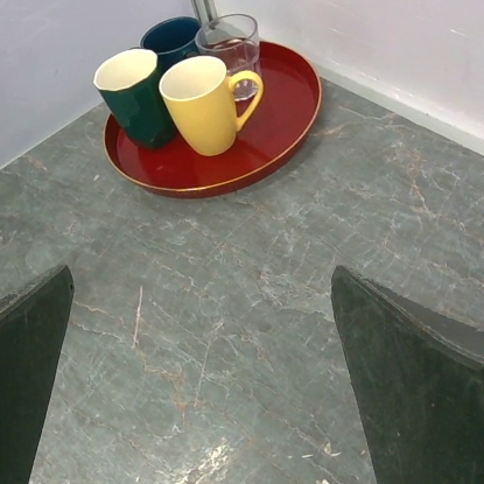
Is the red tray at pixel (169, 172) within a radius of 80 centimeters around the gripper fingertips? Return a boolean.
True
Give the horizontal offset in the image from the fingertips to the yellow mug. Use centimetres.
left: 0.6
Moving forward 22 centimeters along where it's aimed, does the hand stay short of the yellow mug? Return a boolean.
True
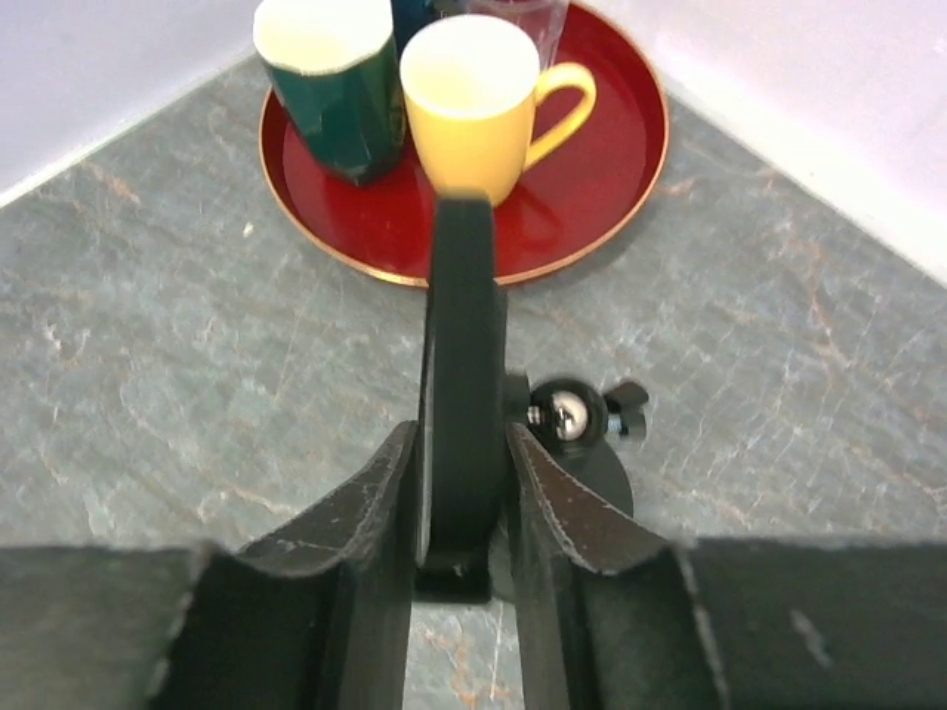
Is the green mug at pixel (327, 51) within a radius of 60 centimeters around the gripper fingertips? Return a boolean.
True
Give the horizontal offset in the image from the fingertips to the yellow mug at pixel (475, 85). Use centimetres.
right: 0.6
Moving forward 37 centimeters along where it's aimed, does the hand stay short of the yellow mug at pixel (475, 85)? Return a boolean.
False
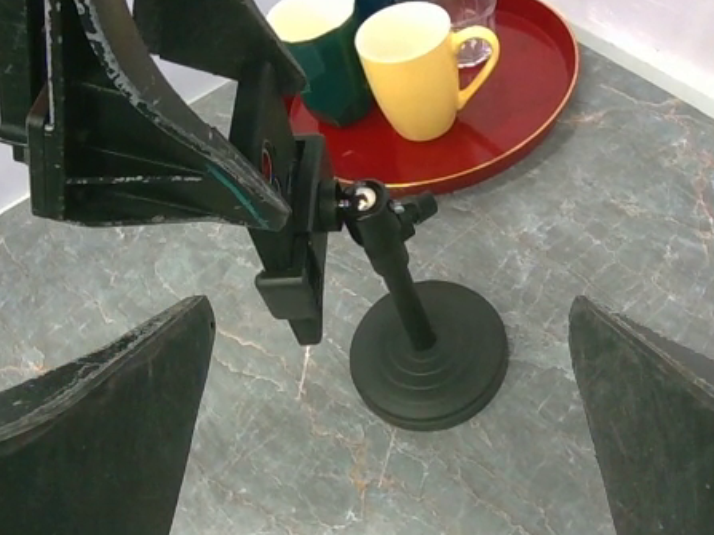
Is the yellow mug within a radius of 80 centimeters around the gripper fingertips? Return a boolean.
True
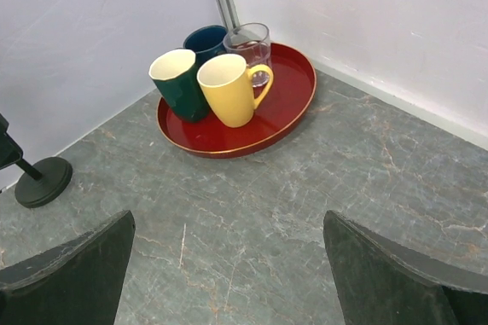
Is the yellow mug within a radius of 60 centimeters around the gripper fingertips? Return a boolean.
True
